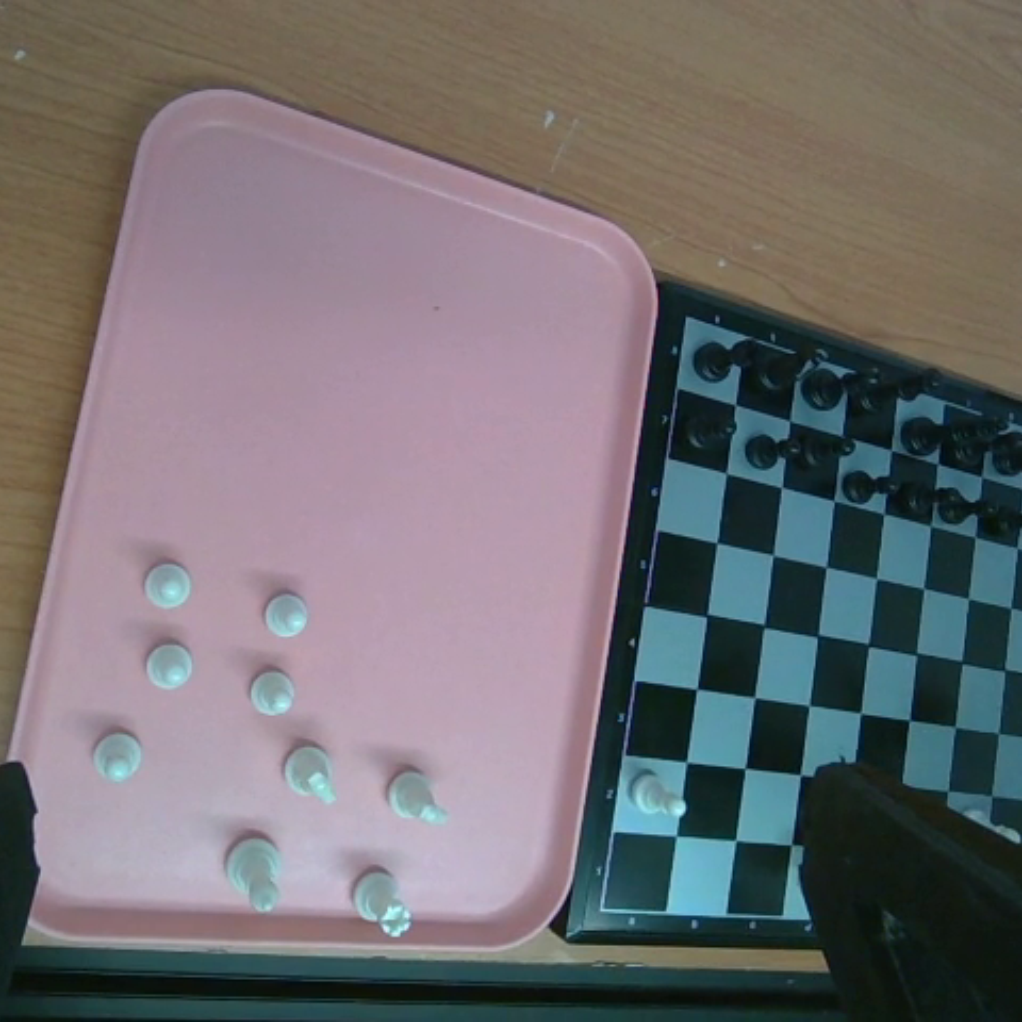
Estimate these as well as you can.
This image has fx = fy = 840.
Query: Quick check: width of the pink tray?
Result: ~22.0 centimeters
Query: What distance is there between the board at (801,629) and the pink tray at (371,363)?
Result: ~23.0 centimeters
Query: the depth at the pink tray?
Result: ~33.0 centimeters
